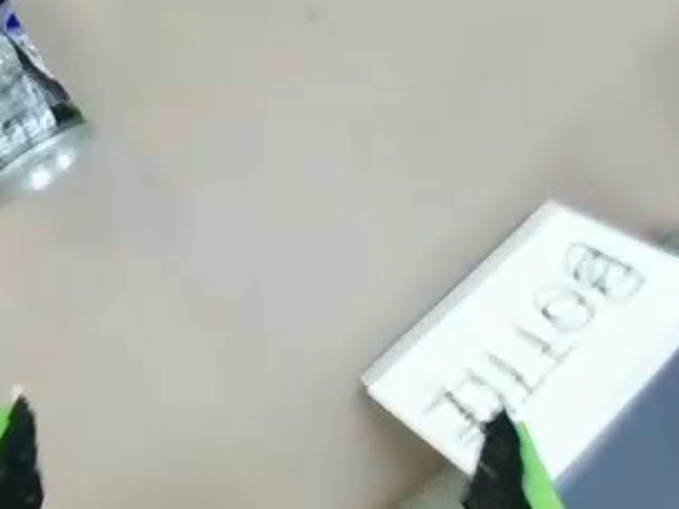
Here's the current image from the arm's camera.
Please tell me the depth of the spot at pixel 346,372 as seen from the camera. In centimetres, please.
Approximately 35.3 centimetres.
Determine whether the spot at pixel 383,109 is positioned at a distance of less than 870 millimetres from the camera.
Yep.
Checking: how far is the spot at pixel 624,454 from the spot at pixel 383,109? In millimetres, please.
213 millimetres
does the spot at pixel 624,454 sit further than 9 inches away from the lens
Yep.
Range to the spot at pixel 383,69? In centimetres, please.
37.8 centimetres from the camera.
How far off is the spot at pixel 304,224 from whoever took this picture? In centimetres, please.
35.6 centimetres.
